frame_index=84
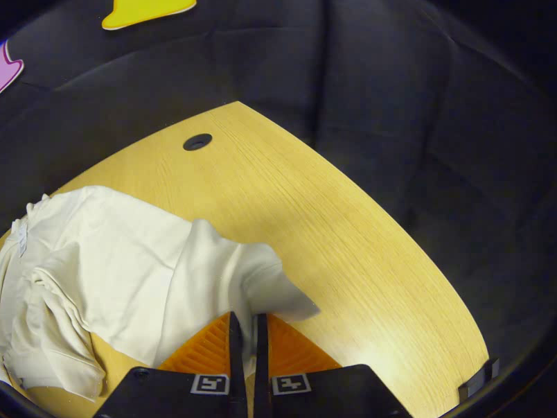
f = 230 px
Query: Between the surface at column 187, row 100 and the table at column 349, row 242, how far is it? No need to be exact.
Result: 432mm
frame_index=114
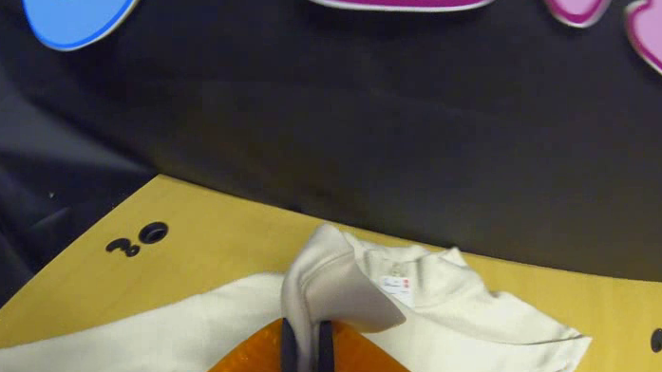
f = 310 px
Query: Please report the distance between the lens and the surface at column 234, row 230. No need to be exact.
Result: 420mm
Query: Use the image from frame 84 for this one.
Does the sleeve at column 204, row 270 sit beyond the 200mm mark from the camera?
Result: no
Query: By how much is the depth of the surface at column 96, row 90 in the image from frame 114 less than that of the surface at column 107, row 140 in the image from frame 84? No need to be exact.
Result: 51mm
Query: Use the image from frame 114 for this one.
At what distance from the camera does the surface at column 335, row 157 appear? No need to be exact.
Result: 305mm
